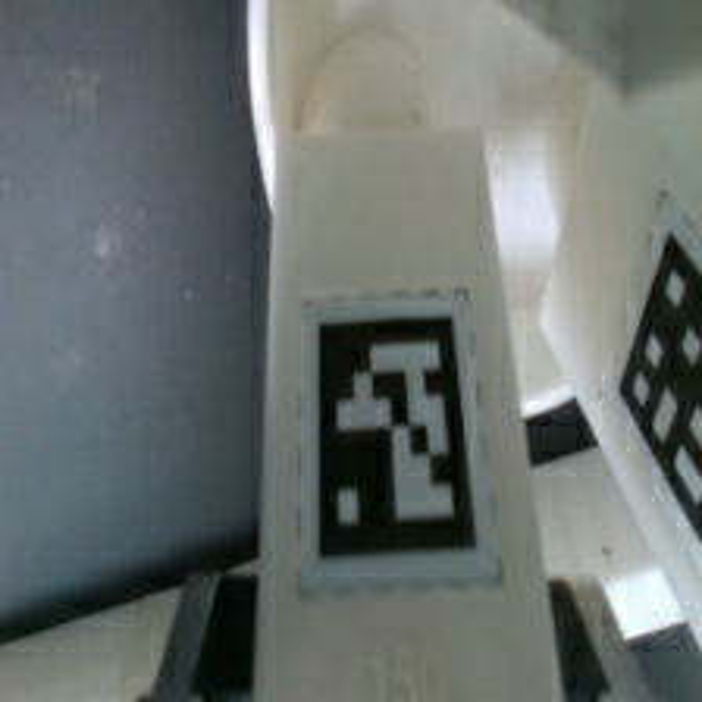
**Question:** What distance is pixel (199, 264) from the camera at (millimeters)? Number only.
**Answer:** 142

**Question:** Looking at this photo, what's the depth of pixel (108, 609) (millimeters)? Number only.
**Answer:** 196

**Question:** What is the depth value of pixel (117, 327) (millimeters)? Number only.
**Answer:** 149

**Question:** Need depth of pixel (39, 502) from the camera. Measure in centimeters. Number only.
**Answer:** 17.4

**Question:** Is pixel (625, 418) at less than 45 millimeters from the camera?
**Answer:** No

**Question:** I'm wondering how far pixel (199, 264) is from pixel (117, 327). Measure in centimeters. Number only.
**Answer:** 2.9

